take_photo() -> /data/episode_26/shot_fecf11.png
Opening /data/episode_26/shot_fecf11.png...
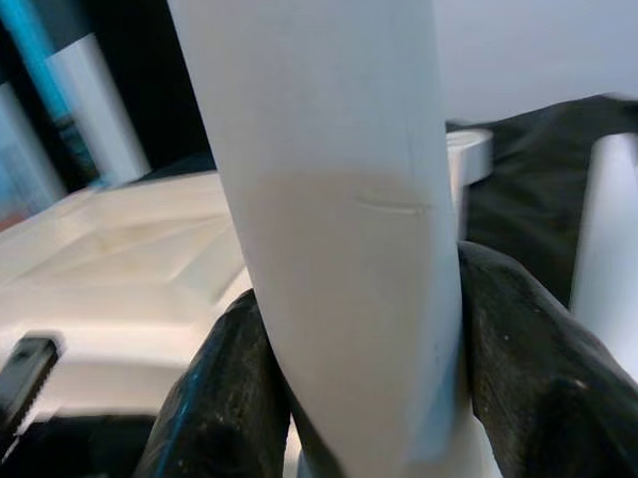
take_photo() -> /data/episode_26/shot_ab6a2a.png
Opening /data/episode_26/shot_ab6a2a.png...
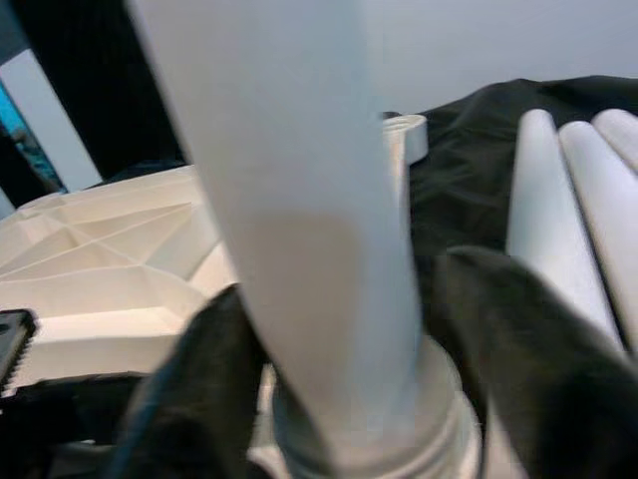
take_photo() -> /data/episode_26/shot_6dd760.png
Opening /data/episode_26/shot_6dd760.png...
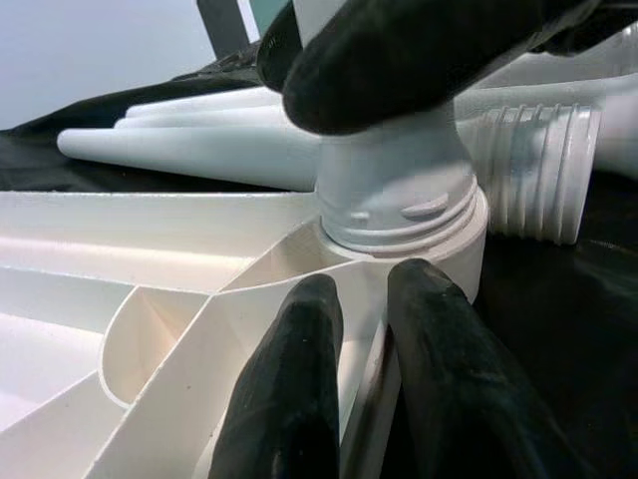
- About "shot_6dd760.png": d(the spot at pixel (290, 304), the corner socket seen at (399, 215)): 41 millimetres
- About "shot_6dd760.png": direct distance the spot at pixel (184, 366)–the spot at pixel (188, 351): 4 millimetres
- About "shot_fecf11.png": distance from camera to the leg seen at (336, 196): 58 millimetres
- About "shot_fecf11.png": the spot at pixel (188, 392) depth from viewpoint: 63 millimetres
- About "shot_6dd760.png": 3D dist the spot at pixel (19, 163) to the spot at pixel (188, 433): 415 millimetres
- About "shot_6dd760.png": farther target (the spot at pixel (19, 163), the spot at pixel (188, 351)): The spot at pixel (19, 163)
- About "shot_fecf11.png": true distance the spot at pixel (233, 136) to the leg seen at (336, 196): 17 millimetres
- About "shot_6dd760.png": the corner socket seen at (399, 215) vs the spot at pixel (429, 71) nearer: The spot at pixel (429, 71)
